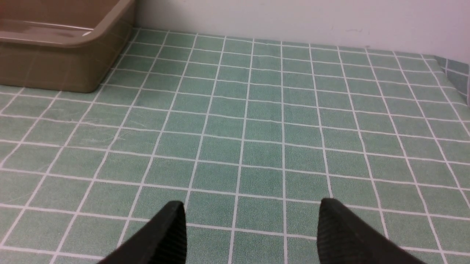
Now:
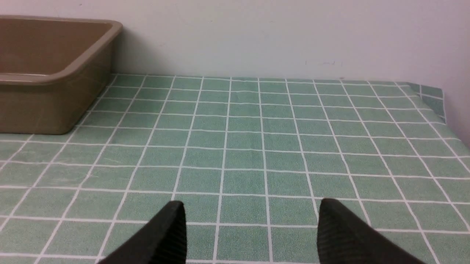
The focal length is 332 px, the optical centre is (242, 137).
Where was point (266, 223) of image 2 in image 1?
[281, 197]
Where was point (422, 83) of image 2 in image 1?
[449, 58]
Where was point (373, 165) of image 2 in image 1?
[389, 145]
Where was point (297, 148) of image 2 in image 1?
[316, 122]
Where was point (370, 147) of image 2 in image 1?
[388, 126]
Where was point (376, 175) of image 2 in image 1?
[391, 155]
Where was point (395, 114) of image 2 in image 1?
[417, 90]
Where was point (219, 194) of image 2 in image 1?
[238, 165]
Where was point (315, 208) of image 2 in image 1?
[328, 185]
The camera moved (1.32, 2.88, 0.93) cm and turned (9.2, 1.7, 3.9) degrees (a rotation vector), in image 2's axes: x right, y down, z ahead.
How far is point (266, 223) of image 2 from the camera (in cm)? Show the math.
In image 1: (281, 197)
Lens distortion: small
Corrected for the turn = (281, 197) rotated by (-9.2, -1.7, -3.9) degrees = (278, 251)
Parallax in y = 251 − 223 = 28 px
Pixels from centre = 251 − 137 = 114 px
Depth = (focal length × move down − pixels from centre × move ahead) / parallax = (332 × 2.88 − 114 × 0.93) / 28 = (956.16 − 106.02) / 28 = 850.14 / 28 = 30.4 cm
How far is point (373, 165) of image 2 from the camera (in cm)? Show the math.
In image 1: (389, 145)
Lens distortion: small
Corrected for the turn = (389, 145) rotated by (-9.2, -1.7, -3.9) degrees = (381, 189)
Parallax in y = 189 − 165 = 24 px
Pixels from centre = 189 − 137 = 52 px
Depth = (focal length × move down − pixels from centre × move ahead) / parallax = (332 × 2.88 − 52 × 0.93) / 24 = (956.16 − 48.36) / 24 = 907.8 / 24 = 37.8 cm
